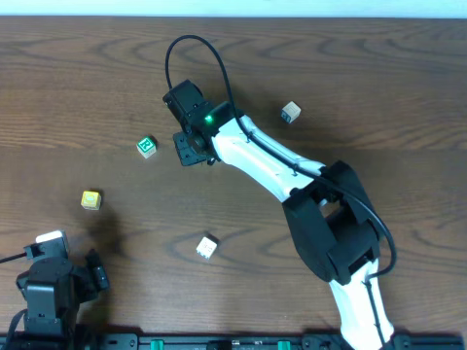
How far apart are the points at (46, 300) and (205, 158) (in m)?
0.39
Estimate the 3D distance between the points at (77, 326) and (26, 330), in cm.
12.0
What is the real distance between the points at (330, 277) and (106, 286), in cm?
39.6
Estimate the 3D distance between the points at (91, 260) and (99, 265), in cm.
1.6
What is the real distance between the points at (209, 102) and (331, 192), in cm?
26.7
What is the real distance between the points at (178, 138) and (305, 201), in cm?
38.3
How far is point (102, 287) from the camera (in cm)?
75.3
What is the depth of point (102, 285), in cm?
75.1
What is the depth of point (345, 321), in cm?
65.2
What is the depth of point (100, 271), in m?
0.74
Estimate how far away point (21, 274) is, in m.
0.72
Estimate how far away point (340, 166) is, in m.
0.52
